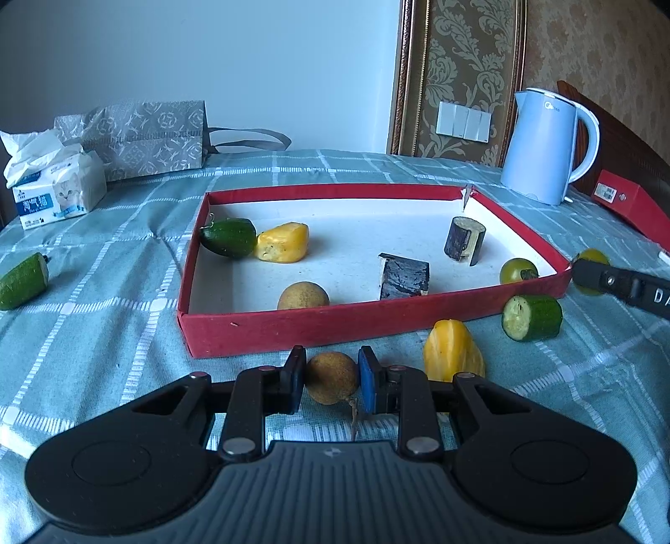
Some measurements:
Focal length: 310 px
[request] Camera-to-point at (471, 173) range?
[reply] ~0.596 m
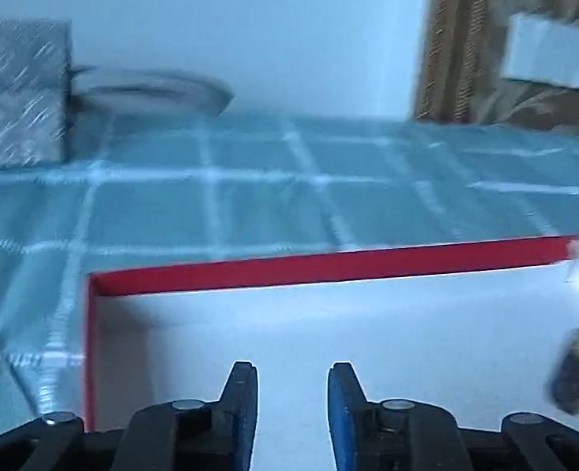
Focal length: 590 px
[request] Camera-to-point at (496, 458) range?
[reply] ~0.090 m
